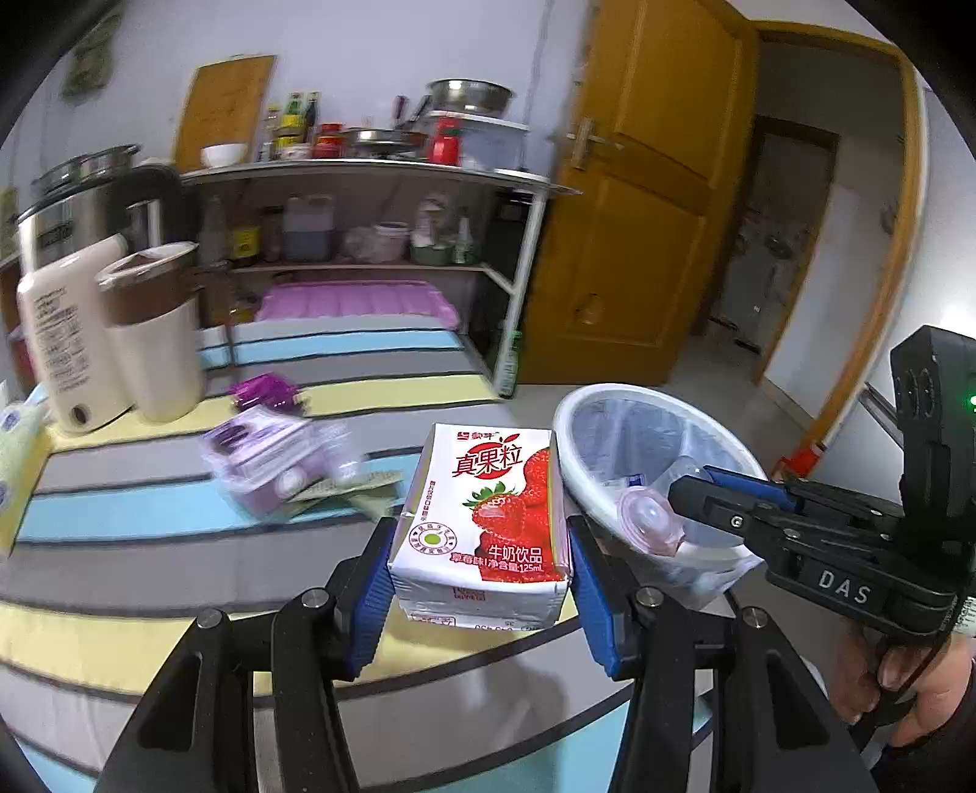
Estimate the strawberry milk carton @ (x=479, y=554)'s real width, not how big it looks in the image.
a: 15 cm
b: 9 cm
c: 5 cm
c: 5 cm

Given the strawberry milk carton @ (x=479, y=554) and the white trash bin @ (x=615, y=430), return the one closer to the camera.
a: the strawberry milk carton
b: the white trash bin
a: the strawberry milk carton

